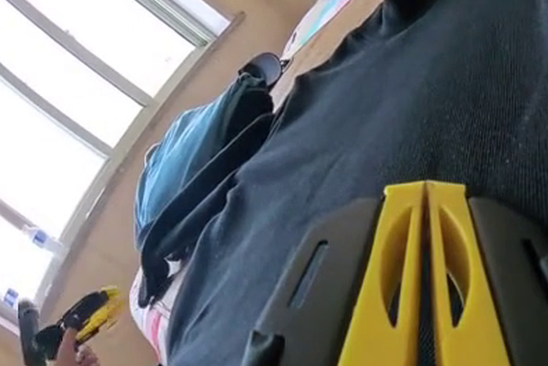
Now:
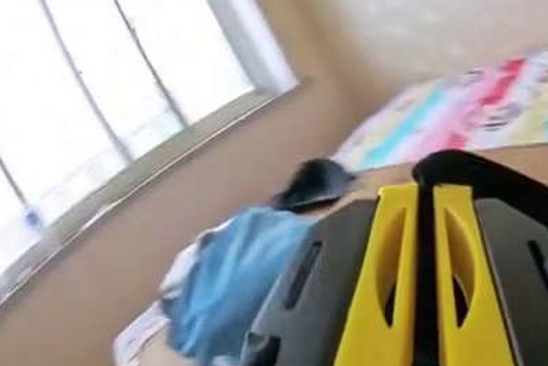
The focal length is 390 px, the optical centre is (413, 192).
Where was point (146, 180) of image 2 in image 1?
[122, 158]
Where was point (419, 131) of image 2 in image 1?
[339, 1]
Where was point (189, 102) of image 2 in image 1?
[144, 82]
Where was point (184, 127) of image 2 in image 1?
[145, 104]
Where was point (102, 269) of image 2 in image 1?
[114, 251]
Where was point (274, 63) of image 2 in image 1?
[204, 14]
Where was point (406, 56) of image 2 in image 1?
out of view
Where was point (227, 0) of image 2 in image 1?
out of view
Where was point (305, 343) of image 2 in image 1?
on the gripper
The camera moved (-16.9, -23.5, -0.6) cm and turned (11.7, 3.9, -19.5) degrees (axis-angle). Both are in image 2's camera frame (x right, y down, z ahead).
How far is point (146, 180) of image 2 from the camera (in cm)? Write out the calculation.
Match in image 1: (122, 158)
Lens distortion: too large to triangulate
Depth ≈ 133.9 cm
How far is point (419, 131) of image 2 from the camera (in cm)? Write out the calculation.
Match in image 1: (339, 1)
Lens distortion: too large to triangulate
Depth ≈ 127.0 cm
